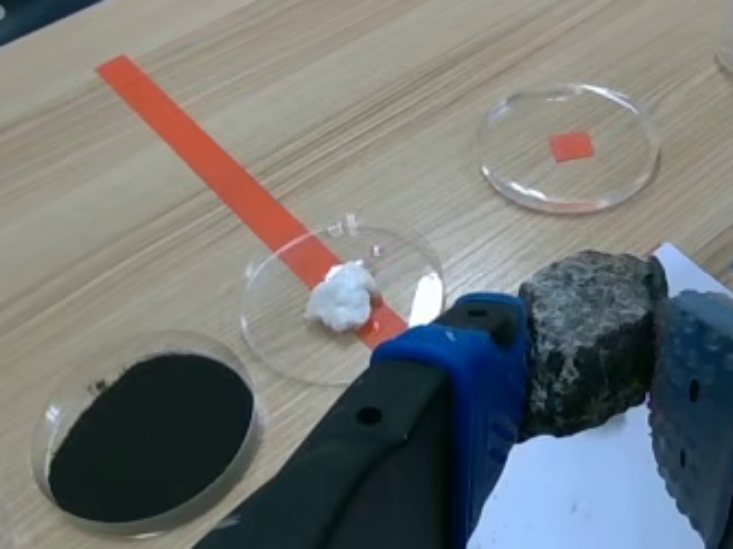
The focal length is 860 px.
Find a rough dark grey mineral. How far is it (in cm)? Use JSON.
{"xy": [589, 307], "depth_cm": 14.5}
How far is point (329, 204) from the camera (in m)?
0.425
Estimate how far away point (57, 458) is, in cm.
34.1
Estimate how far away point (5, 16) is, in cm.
105.4
